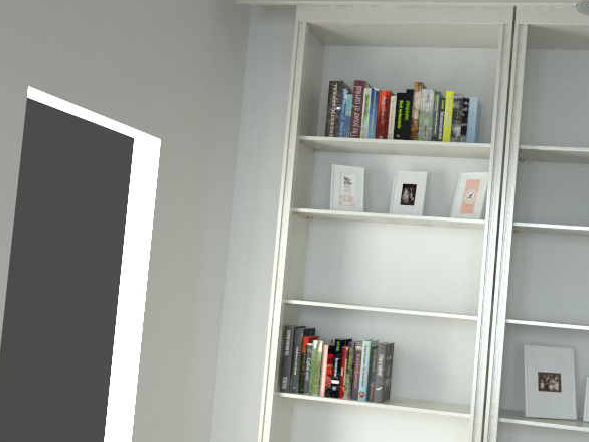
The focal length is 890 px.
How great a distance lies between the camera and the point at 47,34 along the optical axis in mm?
2898

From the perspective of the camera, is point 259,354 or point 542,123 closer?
point 542,123

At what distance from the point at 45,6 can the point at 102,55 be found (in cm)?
36

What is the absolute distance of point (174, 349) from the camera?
3.91 metres

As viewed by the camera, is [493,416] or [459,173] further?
[459,173]

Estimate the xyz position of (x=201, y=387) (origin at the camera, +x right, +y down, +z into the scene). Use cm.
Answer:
(-43, 78, 421)

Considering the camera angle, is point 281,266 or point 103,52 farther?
point 281,266

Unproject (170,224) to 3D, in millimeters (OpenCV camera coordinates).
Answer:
(-517, 13, 3799)

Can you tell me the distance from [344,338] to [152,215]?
105 cm

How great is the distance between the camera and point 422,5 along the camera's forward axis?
3839 mm

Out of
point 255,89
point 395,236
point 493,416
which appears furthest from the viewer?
point 255,89

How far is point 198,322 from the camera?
13.6 ft

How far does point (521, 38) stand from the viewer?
3.71 meters

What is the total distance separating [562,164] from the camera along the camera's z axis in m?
3.96

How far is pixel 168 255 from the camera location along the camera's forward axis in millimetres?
3799

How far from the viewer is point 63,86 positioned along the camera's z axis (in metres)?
3.00

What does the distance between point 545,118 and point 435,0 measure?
2.45 ft

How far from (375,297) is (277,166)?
80 centimetres

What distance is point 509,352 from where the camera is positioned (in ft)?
13.0

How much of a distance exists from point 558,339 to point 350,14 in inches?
67.3

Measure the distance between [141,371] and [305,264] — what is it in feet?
3.34

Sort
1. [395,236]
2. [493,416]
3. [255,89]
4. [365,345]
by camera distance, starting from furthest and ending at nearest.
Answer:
[255,89] → [395,236] → [365,345] → [493,416]

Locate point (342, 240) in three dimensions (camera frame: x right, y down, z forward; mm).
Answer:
(231, 91, 4247)
